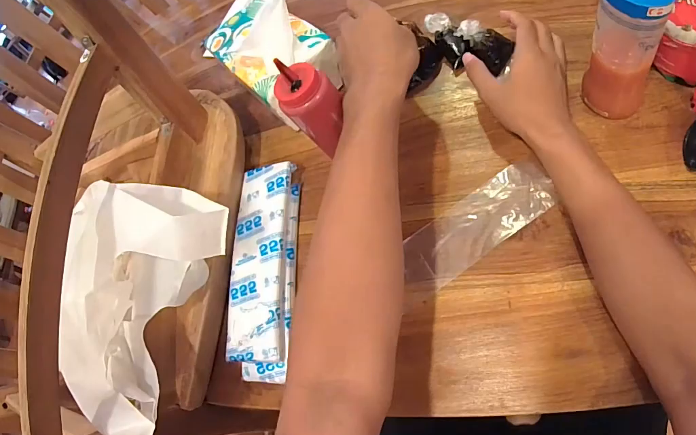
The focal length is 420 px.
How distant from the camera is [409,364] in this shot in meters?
0.369

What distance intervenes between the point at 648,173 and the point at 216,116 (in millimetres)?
498

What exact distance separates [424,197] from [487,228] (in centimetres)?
7.3

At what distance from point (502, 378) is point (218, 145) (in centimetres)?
40.4

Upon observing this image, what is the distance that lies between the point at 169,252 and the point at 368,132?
0.669ft

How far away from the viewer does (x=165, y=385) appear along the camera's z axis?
0.402 metres

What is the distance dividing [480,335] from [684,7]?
1.226ft

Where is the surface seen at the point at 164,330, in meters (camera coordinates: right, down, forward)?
(-0.206, 0.111, 0.414)

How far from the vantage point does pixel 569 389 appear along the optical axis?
11.97 inches

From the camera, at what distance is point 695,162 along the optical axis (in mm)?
306

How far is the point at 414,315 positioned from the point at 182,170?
318mm

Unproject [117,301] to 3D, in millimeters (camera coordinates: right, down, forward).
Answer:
(-242, 74, 377)

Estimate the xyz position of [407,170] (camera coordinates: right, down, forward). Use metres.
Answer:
(0.061, -0.049, 0.431)

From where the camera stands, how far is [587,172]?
1.011 feet

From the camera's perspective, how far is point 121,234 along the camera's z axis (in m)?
0.353

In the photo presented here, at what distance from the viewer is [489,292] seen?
1.187 feet

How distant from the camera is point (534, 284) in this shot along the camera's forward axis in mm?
348

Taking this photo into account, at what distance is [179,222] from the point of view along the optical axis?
1.162 feet
